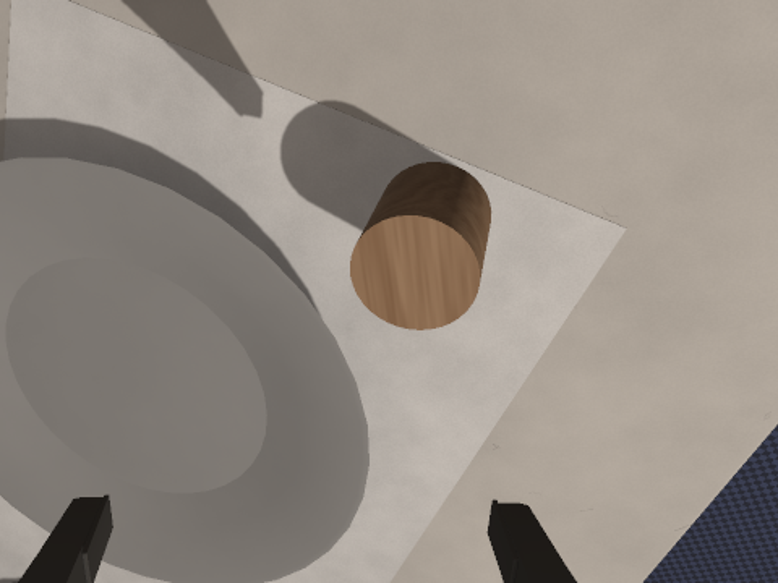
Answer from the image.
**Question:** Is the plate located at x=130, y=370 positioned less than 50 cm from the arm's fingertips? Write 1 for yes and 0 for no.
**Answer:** 1

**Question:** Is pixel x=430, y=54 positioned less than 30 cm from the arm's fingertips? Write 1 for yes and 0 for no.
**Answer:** 1

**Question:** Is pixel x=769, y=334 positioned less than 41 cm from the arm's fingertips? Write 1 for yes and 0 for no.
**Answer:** 1

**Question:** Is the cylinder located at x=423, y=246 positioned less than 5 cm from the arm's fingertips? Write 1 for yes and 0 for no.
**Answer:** 0

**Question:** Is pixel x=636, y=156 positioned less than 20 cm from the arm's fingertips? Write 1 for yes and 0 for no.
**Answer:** 1

